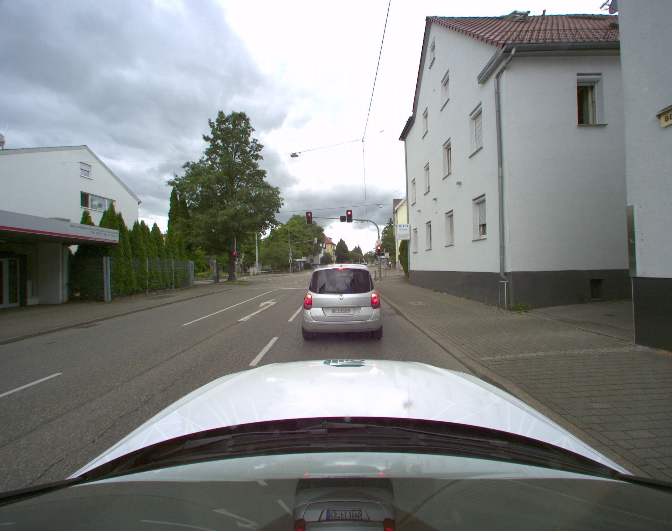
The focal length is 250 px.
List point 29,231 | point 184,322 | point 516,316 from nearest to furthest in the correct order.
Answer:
point 516,316 → point 184,322 → point 29,231

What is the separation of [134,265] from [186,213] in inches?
518

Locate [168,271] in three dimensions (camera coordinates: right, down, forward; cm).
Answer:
(-1138, 46, 1664)

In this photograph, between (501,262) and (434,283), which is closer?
(501,262)

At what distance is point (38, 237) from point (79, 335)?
6.84 meters

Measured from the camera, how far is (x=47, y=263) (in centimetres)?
1193

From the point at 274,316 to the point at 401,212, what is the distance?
3550cm

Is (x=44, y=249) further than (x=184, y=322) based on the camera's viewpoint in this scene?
Yes

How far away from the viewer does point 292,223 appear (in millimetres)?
65357

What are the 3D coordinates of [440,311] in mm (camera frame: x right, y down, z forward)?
(2949, 1372, 7399)

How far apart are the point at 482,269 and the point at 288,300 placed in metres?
7.79

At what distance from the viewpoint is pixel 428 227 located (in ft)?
44.0

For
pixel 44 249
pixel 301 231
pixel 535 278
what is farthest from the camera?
pixel 301 231

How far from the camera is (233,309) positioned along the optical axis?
30.9 ft

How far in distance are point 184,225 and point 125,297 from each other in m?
11.8

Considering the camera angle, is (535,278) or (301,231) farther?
(301,231)

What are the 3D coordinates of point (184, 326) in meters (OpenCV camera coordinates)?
(-4.23, 1.68, 6.80)

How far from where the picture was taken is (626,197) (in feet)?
13.3

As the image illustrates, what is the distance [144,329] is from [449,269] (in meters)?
10.8

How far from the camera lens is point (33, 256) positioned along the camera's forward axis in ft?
39.2

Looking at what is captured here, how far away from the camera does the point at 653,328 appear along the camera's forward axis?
3739mm

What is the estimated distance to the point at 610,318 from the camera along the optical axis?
17.8 feet

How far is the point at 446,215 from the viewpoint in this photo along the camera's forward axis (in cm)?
1105
